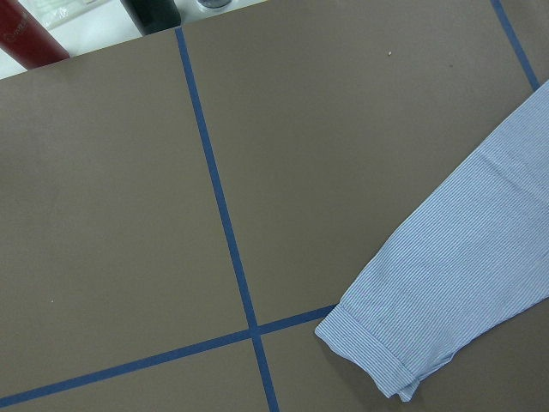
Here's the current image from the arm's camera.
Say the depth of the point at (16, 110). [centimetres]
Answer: 52 centimetres
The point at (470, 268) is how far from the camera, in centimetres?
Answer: 44 centimetres
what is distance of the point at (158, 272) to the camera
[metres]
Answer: 0.46 metres
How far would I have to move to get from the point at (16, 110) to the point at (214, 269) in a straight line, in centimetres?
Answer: 34 centimetres
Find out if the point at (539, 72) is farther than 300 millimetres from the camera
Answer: Yes
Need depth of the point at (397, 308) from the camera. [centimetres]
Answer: 43 centimetres
